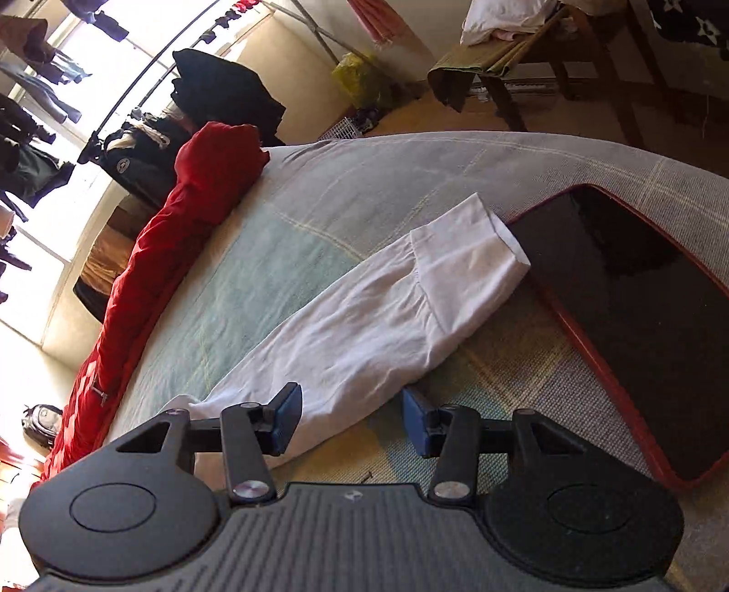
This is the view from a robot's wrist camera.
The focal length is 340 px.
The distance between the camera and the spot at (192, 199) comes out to 63 centimeters.
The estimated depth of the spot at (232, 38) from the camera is 161 centimeters.
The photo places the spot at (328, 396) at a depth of 15 centimeters.
